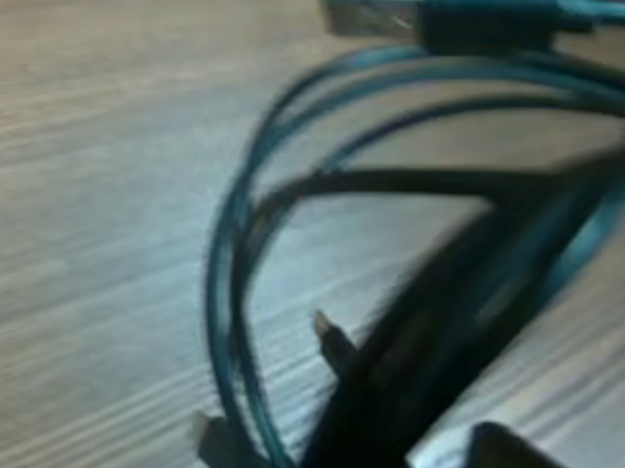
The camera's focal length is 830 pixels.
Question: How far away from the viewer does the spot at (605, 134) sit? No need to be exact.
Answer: Approximately 650 millimetres.

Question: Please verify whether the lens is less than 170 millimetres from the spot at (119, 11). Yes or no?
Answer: no

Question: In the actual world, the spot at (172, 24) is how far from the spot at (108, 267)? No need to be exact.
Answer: roughly 130 millimetres

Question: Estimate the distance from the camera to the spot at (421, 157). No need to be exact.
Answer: Its depth is about 514 millimetres.

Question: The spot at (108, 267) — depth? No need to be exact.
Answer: The camera is 367 millimetres from the spot at (108, 267).

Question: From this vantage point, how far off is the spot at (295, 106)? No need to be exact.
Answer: The spot at (295, 106) sits about 455 millimetres away.

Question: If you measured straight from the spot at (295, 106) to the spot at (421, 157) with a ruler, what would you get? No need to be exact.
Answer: roughly 97 millimetres

